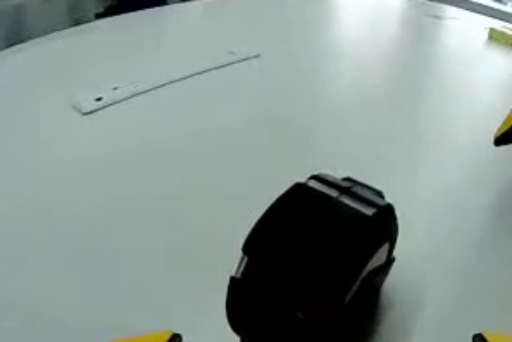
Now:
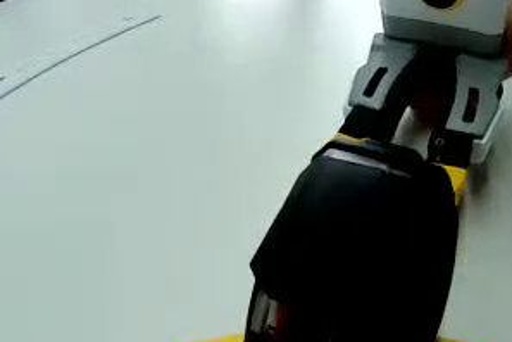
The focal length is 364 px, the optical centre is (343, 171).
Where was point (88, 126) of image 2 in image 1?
[194, 137]
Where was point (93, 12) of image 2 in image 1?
[208, 40]
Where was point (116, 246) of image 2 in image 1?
[199, 224]
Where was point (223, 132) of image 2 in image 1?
[300, 158]
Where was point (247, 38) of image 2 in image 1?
[339, 83]
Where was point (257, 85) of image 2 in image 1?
[337, 125]
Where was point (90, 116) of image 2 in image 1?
[196, 129]
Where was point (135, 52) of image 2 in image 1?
[241, 83]
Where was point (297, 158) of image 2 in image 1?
hidden
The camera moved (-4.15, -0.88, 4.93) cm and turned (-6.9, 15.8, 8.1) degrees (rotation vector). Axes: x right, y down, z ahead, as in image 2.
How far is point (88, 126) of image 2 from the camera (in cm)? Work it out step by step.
Match in image 1: (194, 137)
Lens distortion: too large to triangulate
Estimated depth ≈ 21.2 cm
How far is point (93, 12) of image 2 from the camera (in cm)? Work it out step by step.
Match in image 1: (208, 40)
Lens distortion: too large to triangulate
Estimated depth ≈ 42.3 cm
